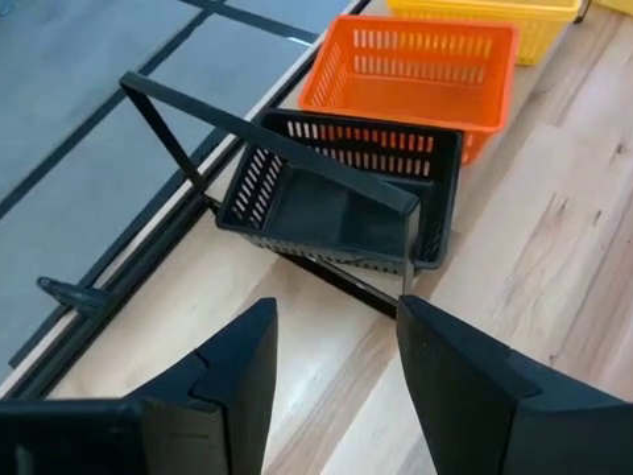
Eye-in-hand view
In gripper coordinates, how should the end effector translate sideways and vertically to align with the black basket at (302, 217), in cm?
Left by 0.6 centimetres; down by 5.0 centimetres
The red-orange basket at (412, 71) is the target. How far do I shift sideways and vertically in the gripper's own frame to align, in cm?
Right by 9.7 centimetres; up by 6.9 centimetres
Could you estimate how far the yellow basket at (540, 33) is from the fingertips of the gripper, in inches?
About 15.9 inches
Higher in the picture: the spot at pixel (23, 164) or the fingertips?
The spot at pixel (23, 164)
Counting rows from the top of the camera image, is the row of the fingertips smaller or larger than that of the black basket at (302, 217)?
Larger
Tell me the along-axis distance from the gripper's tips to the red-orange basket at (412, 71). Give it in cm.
About 33.6 centimetres
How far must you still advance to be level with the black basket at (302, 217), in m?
About 0.256 metres
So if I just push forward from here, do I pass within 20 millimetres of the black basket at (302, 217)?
Nope
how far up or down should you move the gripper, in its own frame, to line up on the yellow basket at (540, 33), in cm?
Up by 10.2 centimetres
